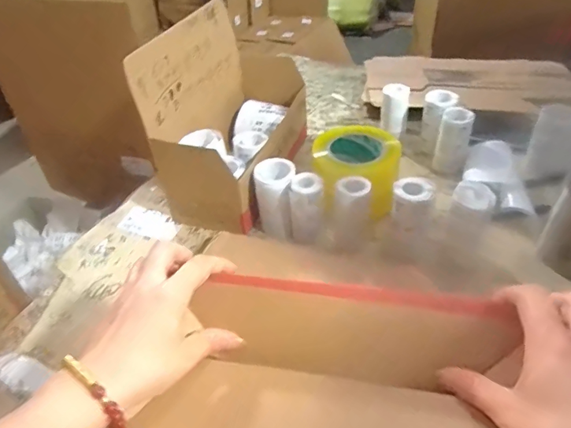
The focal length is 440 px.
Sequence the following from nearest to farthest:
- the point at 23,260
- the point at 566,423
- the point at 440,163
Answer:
1. the point at 566,423
2. the point at 440,163
3. the point at 23,260

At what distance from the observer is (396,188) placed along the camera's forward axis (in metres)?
0.565

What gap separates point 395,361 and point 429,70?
946 mm

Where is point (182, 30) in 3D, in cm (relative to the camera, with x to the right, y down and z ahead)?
(-15.2, -26.8, 61.7)

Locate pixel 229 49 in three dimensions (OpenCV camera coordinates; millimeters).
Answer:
(-102, -292, 756)

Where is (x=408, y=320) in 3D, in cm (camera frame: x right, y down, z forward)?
(8.8, 7.7, 32.6)

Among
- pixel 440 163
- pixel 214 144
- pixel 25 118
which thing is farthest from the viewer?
pixel 25 118

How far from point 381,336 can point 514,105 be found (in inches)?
34.57

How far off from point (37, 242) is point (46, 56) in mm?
495

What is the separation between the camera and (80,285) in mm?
588

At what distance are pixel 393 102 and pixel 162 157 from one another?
16.82 inches

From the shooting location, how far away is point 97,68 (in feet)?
3.852

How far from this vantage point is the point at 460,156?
72.3cm

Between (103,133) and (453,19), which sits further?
(453,19)

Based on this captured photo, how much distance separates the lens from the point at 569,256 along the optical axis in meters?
0.549

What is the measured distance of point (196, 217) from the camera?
0.663 m

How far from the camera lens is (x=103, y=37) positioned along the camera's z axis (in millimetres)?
1097

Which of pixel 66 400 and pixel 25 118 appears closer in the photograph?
pixel 66 400

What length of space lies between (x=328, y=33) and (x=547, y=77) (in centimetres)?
80.5

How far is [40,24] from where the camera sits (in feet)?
3.329

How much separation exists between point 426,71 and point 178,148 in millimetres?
760

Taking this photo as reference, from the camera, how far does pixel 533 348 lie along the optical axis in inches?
10.94

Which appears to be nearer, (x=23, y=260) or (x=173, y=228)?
(x=173, y=228)
